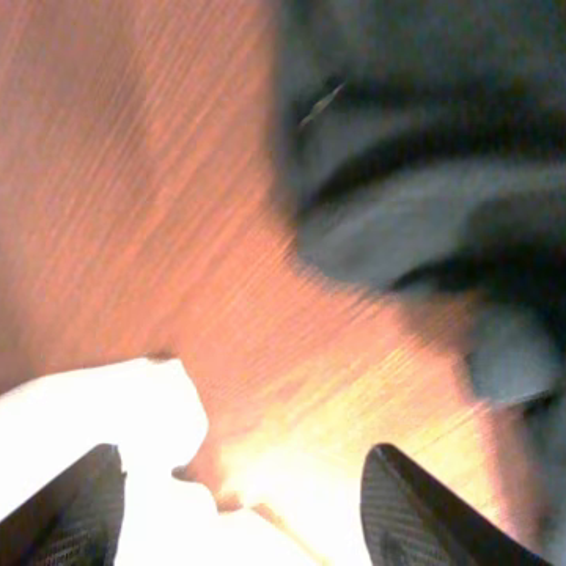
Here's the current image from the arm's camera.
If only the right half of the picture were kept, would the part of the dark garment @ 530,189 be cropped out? no
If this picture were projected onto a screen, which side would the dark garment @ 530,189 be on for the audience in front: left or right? right
